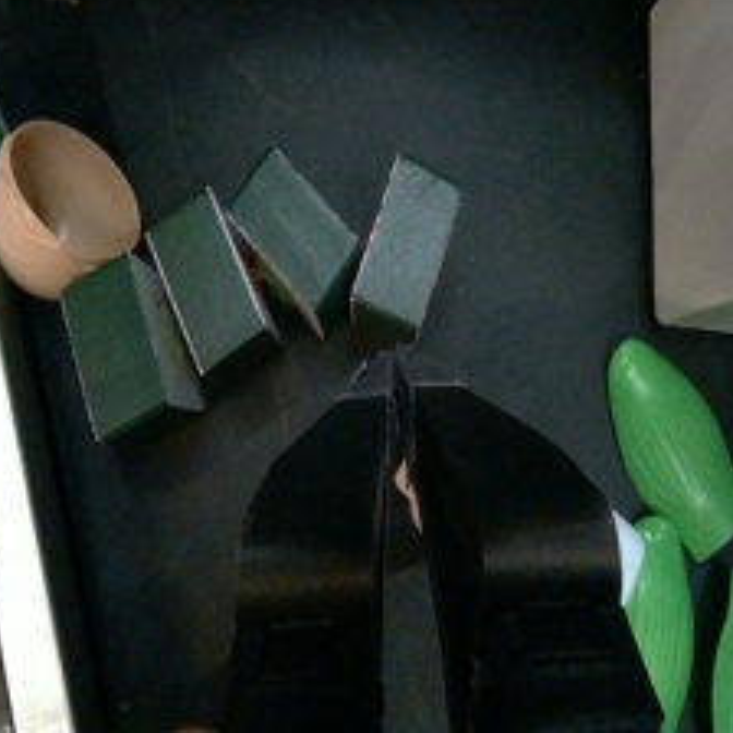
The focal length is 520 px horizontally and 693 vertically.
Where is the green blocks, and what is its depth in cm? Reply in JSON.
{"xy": [240, 263], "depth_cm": 14.6}
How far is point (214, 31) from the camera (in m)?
0.198
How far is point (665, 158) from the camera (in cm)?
17.1
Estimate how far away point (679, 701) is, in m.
0.158
